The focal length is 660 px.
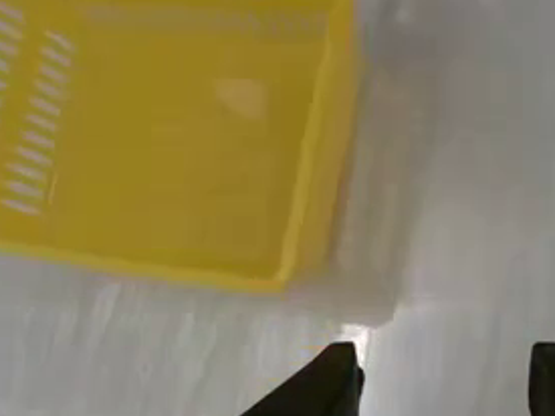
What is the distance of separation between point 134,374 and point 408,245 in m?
0.12

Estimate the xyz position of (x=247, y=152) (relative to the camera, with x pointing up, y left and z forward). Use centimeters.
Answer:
(2.1, 1.1, 26.2)

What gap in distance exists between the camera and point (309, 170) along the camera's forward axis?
0.620 feet

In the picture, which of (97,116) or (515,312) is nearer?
(515,312)

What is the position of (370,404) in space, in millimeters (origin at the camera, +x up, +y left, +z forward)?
(-68, -32, 219)

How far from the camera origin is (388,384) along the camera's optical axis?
0.716ft

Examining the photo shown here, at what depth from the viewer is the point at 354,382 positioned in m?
0.09

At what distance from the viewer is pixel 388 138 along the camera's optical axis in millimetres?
242

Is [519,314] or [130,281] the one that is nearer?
[519,314]

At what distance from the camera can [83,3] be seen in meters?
0.28

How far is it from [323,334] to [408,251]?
43 mm

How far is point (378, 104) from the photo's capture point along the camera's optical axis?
0.25 meters

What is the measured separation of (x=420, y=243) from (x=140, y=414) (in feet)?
0.41

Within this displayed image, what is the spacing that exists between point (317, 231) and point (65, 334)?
123 mm

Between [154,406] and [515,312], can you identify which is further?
[154,406]

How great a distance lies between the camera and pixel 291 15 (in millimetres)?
246

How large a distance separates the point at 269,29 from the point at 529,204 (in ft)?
0.39

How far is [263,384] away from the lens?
237 millimetres

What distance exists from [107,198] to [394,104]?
0.403ft

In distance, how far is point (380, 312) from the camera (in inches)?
8.91

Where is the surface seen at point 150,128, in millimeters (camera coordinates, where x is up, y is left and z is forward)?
(32, 50, 282)
